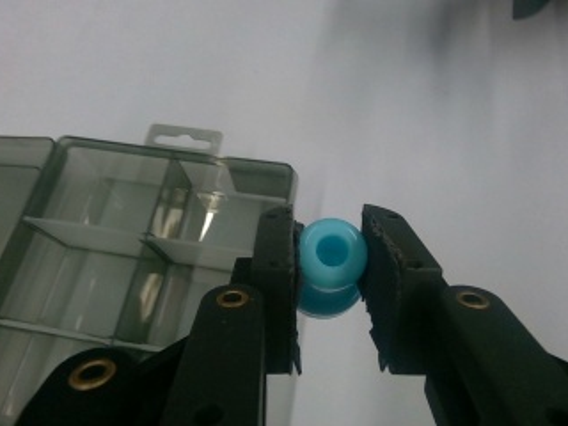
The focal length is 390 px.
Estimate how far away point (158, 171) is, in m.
0.222
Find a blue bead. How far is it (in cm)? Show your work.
Position in the image: (332, 244)
Edge pixels: (331, 315), (334, 219)
Span in pixels = sqrt((334 - 331)^2 + (315 - 219)^2) = 96 px
True span: about 2.5 cm
Distance from the camera = focal length * true span / span in pixels = 390 * 2.5 / 96 = 10.2 cm
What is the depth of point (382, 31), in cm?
29.2
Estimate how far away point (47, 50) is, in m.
0.294
